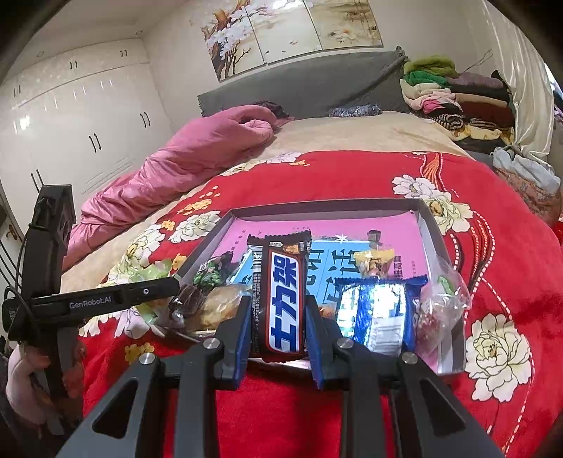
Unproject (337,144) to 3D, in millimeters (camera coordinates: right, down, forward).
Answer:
(204, -359, 682)

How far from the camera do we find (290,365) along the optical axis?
0.140 meters

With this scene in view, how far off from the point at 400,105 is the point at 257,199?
5.911ft

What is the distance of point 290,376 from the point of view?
5.90 inches

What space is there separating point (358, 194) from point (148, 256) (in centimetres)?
39.3

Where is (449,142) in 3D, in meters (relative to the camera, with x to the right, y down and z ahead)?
(0.619, -0.378, 0.532)

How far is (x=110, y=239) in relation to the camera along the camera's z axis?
610mm

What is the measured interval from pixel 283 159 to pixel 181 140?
411 millimetres

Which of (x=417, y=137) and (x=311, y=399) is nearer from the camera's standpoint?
(x=311, y=399)

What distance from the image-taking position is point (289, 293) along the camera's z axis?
11.1cm

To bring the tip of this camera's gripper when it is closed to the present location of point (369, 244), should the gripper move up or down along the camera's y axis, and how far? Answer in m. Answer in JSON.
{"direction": "up", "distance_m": 0.039}

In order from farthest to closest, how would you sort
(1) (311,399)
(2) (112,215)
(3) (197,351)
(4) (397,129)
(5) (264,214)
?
(4) (397,129) > (2) (112,215) > (5) (264,214) > (1) (311,399) > (3) (197,351)

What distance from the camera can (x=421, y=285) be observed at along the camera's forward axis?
121mm

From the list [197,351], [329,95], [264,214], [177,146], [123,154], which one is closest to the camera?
[197,351]

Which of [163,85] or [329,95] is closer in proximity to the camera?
[329,95]

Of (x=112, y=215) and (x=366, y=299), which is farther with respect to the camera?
(x=112, y=215)

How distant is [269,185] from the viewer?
0.476 meters

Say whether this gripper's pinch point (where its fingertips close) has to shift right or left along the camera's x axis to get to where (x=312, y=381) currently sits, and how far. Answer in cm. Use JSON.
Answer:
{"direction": "right", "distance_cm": 2.4}

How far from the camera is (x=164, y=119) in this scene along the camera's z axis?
2256 millimetres

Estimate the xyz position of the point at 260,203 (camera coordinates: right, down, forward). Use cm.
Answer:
(-3.6, -8.3, 41.6)

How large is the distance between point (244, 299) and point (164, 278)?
113 millimetres

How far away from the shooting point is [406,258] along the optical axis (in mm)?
207

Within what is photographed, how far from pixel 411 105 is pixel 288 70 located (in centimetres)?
117.3

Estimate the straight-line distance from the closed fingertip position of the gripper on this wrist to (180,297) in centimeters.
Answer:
11.4

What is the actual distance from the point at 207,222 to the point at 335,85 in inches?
74.25

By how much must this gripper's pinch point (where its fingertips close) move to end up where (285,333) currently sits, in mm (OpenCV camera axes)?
(2, 6, -29)

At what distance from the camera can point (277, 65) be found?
163.0 cm
